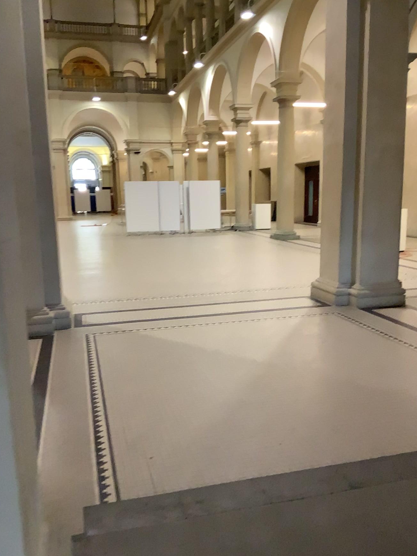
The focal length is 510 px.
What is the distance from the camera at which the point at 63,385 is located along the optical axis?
401 cm

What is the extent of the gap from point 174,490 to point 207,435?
0.59m

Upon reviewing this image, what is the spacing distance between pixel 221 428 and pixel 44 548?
1601mm

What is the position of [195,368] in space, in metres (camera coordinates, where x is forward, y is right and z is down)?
(4.34, -0.11, 0.78)

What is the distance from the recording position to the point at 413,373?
4162mm

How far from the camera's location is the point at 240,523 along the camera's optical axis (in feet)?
7.60

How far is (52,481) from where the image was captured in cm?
268

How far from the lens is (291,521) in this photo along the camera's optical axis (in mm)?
2327

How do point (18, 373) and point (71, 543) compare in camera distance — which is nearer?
point (18, 373)

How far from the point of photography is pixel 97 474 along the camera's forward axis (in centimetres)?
274

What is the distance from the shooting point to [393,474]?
2.70 metres

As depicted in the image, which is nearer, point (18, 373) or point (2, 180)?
point (2, 180)

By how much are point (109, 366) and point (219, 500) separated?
2.20 meters

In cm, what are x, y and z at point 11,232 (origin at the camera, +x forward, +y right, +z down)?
(129, -50, -11)

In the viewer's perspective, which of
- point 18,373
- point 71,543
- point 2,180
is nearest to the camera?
point 2,180

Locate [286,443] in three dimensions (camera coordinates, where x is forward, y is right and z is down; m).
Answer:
(3.02, 0.47, 0.99)

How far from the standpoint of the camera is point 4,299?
1284 millimetres

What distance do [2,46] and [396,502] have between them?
2.50m

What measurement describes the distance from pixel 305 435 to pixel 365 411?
574mm

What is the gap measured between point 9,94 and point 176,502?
6.57ft

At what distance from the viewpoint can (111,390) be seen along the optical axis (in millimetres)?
3878

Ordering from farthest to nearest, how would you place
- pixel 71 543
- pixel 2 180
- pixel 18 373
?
pixel 71 543 → pixel 18 373 → pixel 2 180
